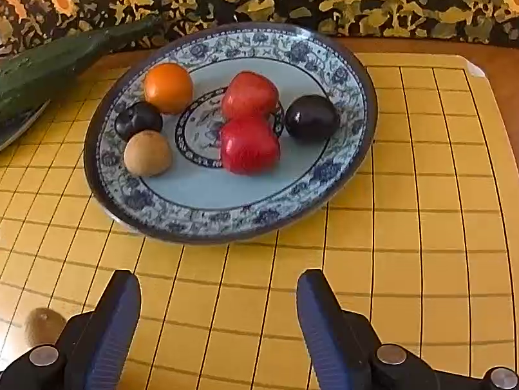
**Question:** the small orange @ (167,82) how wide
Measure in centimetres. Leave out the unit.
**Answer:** 3.0

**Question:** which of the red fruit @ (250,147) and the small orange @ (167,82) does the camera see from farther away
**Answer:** small orange

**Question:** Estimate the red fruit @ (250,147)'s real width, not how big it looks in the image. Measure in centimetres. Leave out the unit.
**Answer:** 3.0

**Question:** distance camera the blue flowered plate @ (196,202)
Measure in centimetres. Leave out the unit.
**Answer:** 21.0

